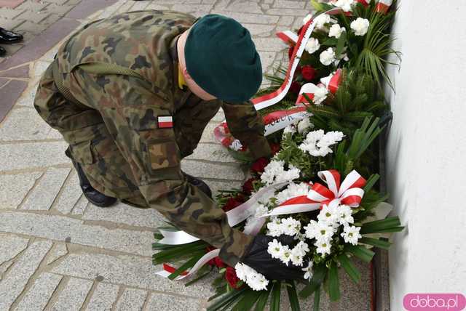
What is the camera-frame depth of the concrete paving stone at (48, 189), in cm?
265.8
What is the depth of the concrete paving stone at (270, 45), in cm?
379.0
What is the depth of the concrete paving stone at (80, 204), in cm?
254.4
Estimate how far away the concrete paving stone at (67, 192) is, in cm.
261.5
